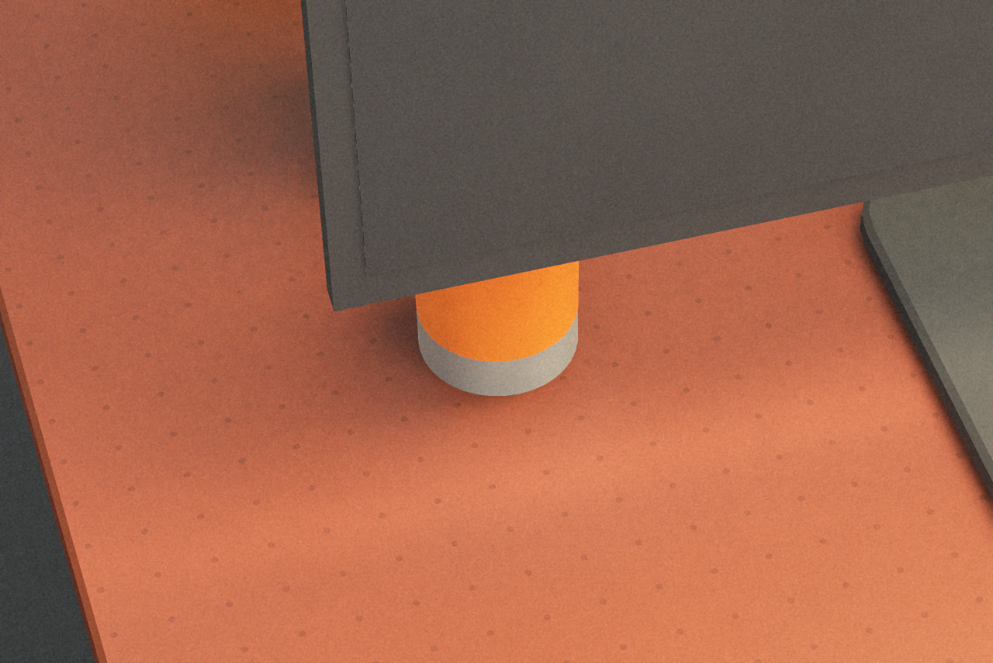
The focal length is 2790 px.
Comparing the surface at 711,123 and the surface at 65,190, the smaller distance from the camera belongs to the surface at 711,123.
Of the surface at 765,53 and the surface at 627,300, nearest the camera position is the surface at 765,53.
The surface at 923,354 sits 81.1 centimeters from the camera.
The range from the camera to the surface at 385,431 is 80.1 centimeters.
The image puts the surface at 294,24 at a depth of 92.2 centimeters.
